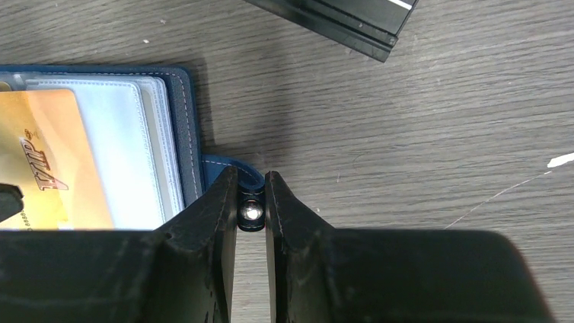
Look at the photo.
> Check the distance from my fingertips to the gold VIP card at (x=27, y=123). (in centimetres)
About 10.4 cm.
